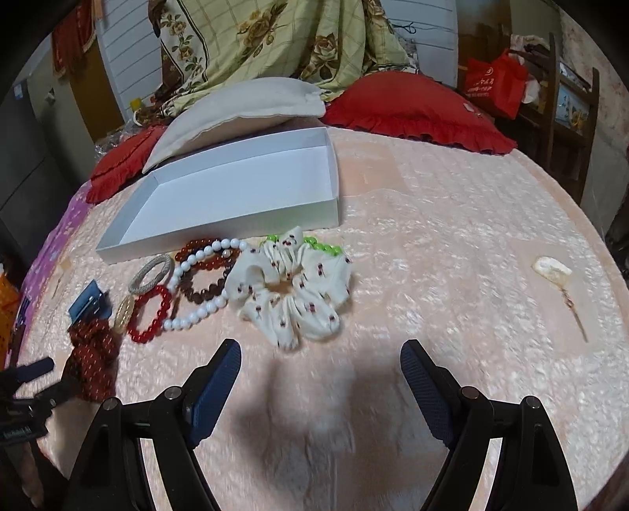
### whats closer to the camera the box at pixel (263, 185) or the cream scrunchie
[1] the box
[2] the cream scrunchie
[2] the cream scrunchie

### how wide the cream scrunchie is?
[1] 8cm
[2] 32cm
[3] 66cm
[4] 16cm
[1] 8cm

